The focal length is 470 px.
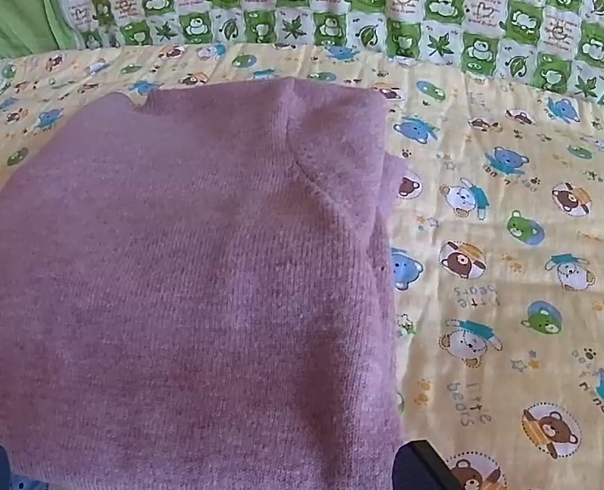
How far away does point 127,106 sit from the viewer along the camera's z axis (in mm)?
361

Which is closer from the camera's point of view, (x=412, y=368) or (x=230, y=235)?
(x=230, y=235)

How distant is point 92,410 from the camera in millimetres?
150

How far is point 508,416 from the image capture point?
0.637ft

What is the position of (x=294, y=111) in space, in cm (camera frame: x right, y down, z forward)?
(-0.2, -8.2, 28.0)

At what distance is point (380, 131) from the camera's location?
0.26 metres

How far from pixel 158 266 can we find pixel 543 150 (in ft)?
1.06

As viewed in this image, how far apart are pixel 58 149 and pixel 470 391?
27.1 centimetres

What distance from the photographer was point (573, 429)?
7.14 inches

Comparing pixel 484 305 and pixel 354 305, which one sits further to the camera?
pixel 484 305

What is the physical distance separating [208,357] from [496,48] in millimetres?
428

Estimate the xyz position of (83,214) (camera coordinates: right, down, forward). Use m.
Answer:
(-0.105, -0.017, 0.210)

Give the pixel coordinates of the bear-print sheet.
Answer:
(583, 341)

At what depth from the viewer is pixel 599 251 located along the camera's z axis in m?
0.27

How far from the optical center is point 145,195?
0.22 metres

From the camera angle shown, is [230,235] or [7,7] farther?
[7,7]

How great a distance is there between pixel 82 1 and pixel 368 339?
0.56 metres

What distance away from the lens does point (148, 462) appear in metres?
0.14
